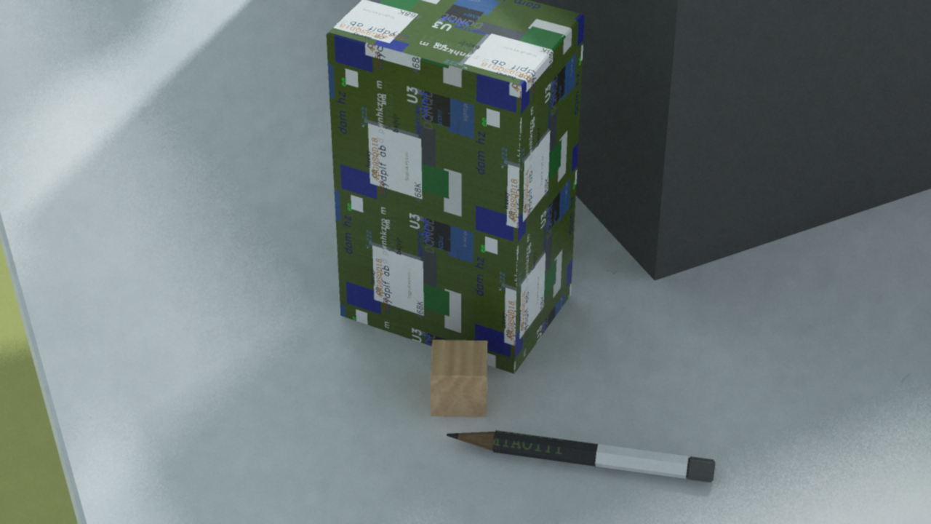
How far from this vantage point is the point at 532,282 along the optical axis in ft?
2.81

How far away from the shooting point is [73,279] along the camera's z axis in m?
0.93

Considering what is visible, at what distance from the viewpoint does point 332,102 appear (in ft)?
2.71

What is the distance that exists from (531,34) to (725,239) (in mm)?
185

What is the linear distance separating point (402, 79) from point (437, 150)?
0.04 metres

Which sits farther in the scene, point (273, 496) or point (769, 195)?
point (769, 195)

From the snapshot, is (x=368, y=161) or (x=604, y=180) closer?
(x=368, y=161)

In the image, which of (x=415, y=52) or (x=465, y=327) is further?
(x=465, y=327)

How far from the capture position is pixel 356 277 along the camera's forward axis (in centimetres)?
88.5

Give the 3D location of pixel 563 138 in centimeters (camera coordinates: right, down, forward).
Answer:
(4.3, -5.5, 84.0)

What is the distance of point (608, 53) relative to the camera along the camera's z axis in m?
0.90

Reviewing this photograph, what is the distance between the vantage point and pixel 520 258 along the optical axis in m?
0.83

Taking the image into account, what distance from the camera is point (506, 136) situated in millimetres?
793

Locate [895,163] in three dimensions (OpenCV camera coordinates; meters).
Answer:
(0.219, -0.050, 0.962)

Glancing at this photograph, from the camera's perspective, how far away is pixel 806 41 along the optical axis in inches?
34.66

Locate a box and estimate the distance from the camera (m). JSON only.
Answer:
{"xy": [456, 167], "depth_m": 0.816}

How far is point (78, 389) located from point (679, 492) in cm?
27.7

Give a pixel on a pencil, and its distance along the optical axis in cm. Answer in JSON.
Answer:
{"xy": [592, 454], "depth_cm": 82.1}

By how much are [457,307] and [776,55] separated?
0.619 feet
